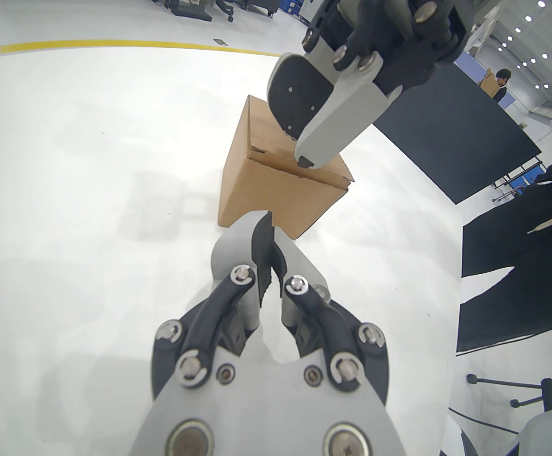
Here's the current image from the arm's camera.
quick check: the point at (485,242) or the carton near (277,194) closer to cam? the carton near (277,194)
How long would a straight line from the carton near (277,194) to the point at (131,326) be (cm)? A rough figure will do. approx. 13 cm
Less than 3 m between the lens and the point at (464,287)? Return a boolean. true
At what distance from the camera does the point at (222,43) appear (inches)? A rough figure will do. approx. 83 in
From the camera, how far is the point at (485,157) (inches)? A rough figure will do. approx. 31 in
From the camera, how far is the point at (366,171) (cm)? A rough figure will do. approx. 37 cm
